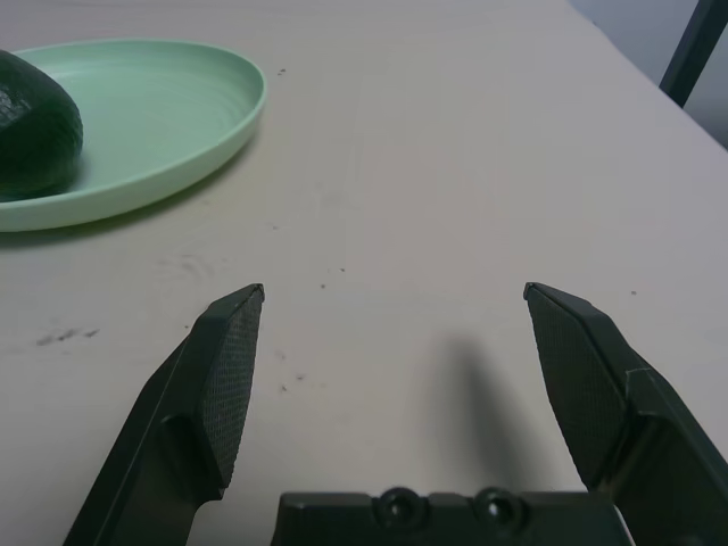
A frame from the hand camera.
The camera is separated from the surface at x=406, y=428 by 14 centimetres.
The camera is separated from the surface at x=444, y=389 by 15 centimetres.
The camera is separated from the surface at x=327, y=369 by 15 centimetres.
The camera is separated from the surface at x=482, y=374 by 15 centimetres.
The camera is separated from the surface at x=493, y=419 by 14 centimetres.
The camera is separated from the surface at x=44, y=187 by 21 centimetres.
